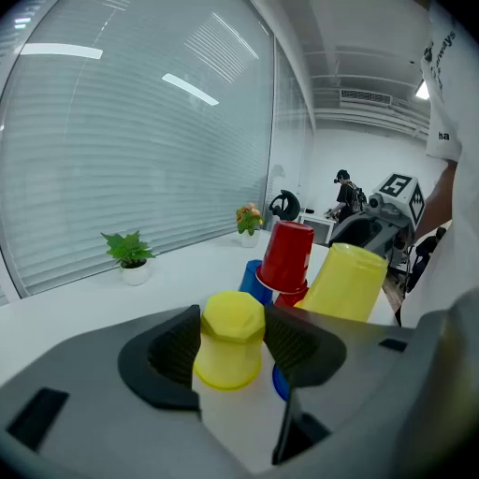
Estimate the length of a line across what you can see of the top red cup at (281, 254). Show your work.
Real span ≈ 5.3 cm
Endpoints: (266, 250), (308, 263)
Span in the image = sqrt((308 - 266)^2 + (263 - 250)^2) = 44 px
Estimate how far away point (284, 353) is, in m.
0.067
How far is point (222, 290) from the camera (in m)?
0.274
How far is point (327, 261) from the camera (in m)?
0.101
